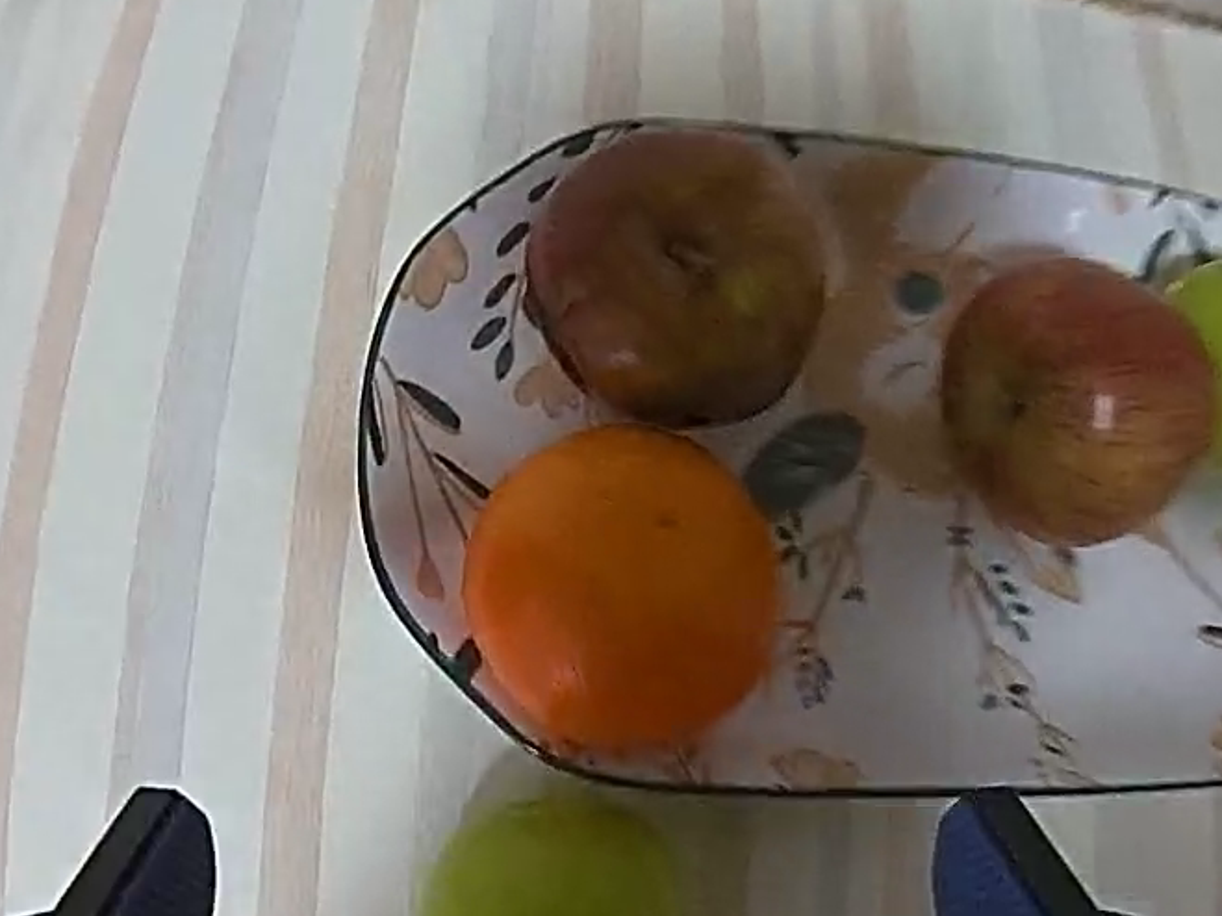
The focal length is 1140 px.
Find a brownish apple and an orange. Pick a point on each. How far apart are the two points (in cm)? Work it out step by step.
Brownish apple: at (677, 275), depth ~ 22.1 cm
Orange: at (622, 585), depth ~ 20.8 cm
Difference across the image ~ 6.1 cm
Depth difference = 22.1 - 20.8 = 1.3 cm
Total distance = sqrt(difference across the image**2 + depth difference**2) = sqrt(6.1**2 + 1.3**2) = 6.2 cm
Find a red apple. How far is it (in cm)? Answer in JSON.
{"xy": [1076, 399], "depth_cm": 21.8}
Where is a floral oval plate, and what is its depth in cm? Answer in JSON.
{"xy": [1211, 701], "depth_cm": 25.5}
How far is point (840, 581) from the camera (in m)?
0.265
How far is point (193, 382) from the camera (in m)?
0.278
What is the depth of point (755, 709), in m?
0.250
